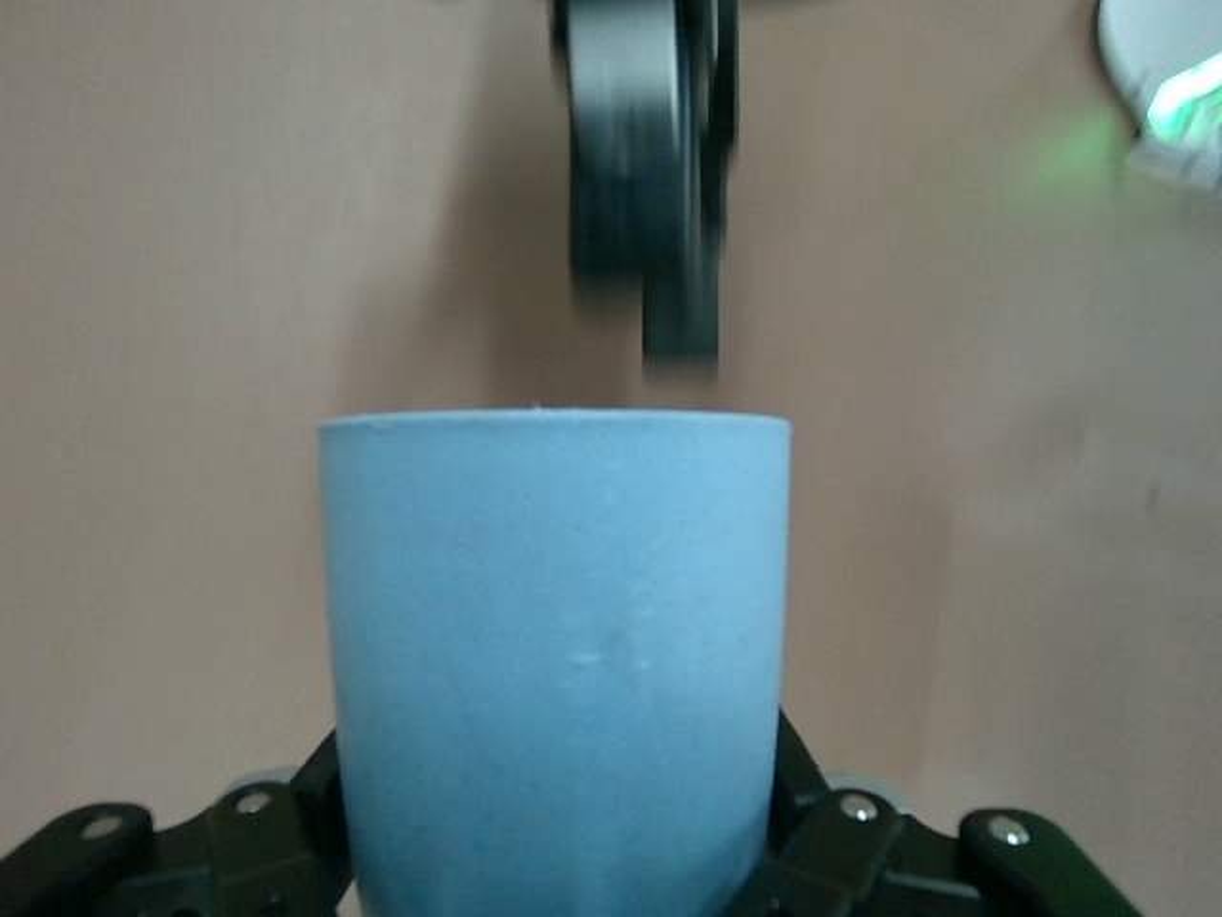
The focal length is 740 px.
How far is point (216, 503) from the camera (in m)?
0.365
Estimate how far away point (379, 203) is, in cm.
40.3
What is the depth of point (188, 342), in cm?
36.8
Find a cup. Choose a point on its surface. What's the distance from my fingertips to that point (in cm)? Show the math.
Where the fingertips would meet: at (570, 746), depth: about 16.4 cm
Cup: at (558, 581), depth: about 8.6 cm
Forward = object depth - fingertip depth = 8.6 - 16.4 = -7.8 cm
Right of the fingertips: about 0.4 cm
Down from the fingertips: about -4.9 cm
Distance = sqrt(forward^2 + right^2 + down^2) = sqrt((-7.8)^2 + 0.4^2 + (-4.9)^2) = 9.2 cm
